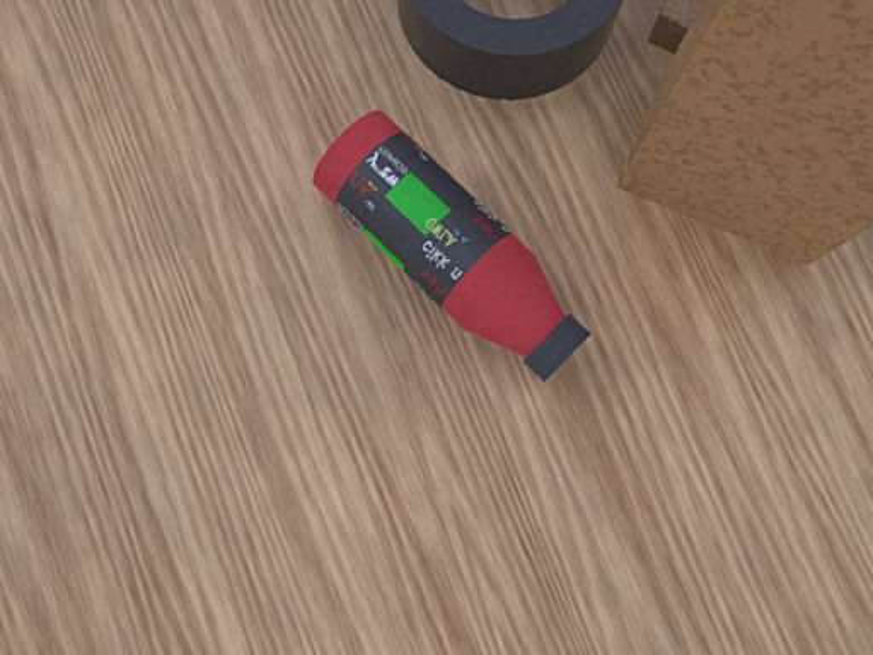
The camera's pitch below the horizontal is 80°.
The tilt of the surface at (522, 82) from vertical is 0°.
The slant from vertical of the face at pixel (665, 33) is 0°.
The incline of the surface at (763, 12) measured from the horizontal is 90°.
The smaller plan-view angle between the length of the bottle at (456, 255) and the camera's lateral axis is 45°.
